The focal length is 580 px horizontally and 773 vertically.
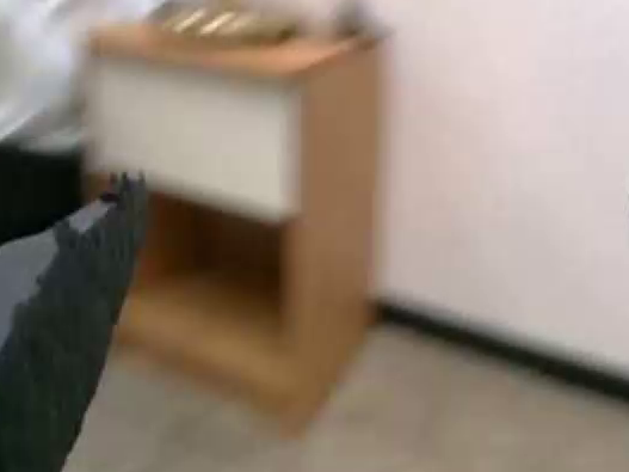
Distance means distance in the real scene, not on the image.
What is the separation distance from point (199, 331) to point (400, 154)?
0.435 metres

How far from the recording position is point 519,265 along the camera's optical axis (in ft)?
3.349

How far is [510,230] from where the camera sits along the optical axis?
101.4cm

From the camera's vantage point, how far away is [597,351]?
994mm

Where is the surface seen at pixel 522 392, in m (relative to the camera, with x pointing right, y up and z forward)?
(0.369, -0.207, 1.022)

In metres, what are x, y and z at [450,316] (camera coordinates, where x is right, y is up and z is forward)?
(0.262, -0.114, 1.109)

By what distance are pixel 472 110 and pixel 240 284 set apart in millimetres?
499

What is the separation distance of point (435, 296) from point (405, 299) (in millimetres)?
62

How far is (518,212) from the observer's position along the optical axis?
99.9 centimetres

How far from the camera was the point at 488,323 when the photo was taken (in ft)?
3.530

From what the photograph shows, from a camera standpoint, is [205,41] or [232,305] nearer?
[205,41]

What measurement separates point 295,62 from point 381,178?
1.142 ft

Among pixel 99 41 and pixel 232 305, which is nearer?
pixel 99 41

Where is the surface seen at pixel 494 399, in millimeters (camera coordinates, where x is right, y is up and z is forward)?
(316, -214, 1009)

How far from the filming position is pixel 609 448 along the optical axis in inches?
36.30

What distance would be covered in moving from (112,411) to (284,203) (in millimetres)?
400

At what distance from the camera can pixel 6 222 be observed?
2.968 feet

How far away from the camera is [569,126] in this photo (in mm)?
926

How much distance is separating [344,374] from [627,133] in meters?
0.560

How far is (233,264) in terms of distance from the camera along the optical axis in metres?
1.199
